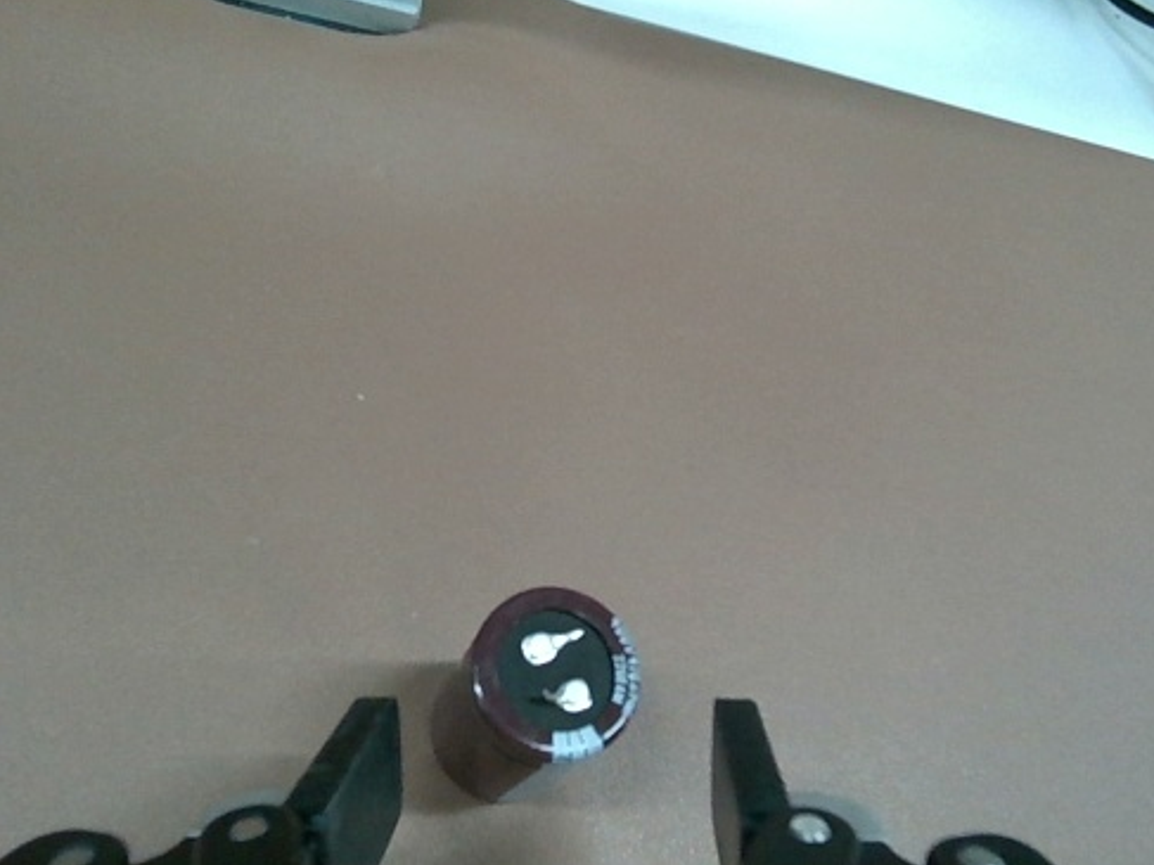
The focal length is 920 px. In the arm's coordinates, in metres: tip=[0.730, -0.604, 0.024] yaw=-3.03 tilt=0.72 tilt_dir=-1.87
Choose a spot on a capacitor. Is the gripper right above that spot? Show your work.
Capacitor: at (548, 690)
Where the gripper would land: (554, 779)
Gap right in the picture ≈ -0.007 m
Gap up in the picture ≈ 0.010 m
Picture right, in the arm's axes = (cos(yaw), sin(yaw)) = (cos(-3.03), sin(-3.03)) = (-0.994, -0.111)
Picture up, in the arm's axes = (-sin(yaw), cos(yaw)) = (0.111, -0.994)
Move = gap right × picture right + gap up × picture up = -0.007 × (-0.994, -0.111) + 0.010 × (0.111, -0.994) = (0.008, -0.009) m
New position = tip + move = (0.730, -0.604) + (0.008, -0.009) = (0.738, -0.613) m
Distance to move = √(0.008² + (-0.009)²) = 0.012 m
Lined up (within 0.02 m)? 0.012 < 0.02, so yes
